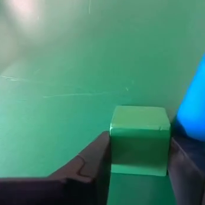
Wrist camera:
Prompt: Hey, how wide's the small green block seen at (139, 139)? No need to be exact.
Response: Looks like 3 centimeters.

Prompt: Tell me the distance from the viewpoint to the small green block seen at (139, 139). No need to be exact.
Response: The small green block seen at (139, 139) sits about 9 centimeters away.

